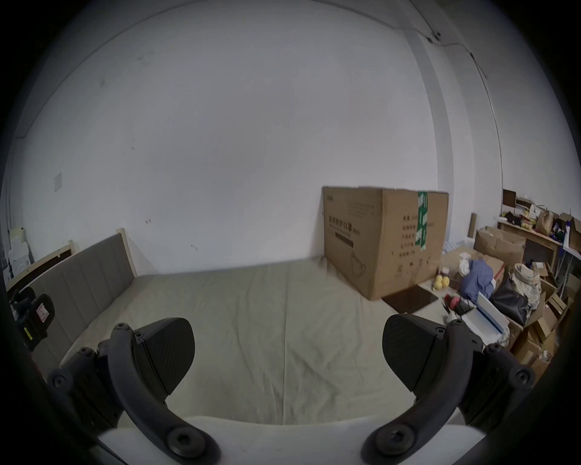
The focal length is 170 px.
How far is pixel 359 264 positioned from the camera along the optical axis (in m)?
0.788

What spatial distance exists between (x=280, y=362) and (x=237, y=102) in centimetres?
135.5

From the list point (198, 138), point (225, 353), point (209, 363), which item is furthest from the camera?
point (198, 138)

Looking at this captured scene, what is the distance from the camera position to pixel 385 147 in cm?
115.7

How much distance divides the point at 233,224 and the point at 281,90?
97.6cm

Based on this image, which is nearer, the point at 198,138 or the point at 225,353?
the point at 225,353

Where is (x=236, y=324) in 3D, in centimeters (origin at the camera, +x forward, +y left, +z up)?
(60.0, 21.3, -36.3)

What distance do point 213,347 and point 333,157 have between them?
1253 mm

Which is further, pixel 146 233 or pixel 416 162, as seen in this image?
pixel 416 162

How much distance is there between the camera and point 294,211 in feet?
3.750

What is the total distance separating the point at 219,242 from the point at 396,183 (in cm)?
148.4

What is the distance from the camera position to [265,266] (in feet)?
3.692

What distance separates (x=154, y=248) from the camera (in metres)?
0.979

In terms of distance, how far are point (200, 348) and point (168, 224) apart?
85.5 cm

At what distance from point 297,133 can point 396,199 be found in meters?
0.767

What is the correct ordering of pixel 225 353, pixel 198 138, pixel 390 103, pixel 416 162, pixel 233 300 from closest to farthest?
pixel 225 353, pixel 233 300, pixel 198 138, pixel 390 103, pixel 416 162

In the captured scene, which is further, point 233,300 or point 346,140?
point 346,140

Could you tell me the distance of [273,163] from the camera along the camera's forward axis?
3.393 feet

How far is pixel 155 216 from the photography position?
93.5 cm

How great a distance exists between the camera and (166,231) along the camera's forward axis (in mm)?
979

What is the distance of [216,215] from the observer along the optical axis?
1.036m

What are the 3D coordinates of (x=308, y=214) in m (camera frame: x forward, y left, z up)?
(1.170, -0.121, 0.124)

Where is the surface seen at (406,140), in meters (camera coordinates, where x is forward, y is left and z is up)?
(1.179, -1.052, 0.838)
